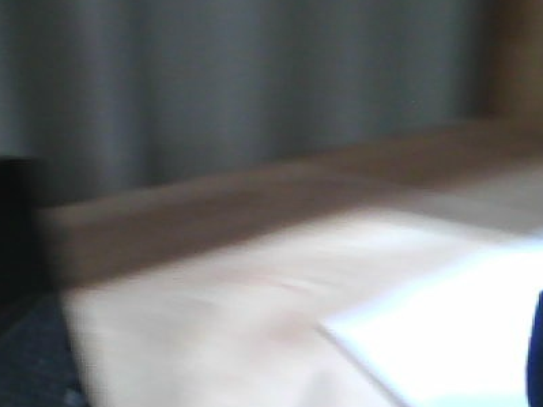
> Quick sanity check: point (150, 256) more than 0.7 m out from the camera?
no
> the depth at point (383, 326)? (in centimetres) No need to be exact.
That's 34 cm.
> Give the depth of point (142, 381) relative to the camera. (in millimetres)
That's 302 mm.
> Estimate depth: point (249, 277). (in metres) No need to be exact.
Maybe 0.37 m.
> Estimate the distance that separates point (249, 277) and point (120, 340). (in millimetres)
They're about 78 mm apart.
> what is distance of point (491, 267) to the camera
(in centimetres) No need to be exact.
About 38 cm.
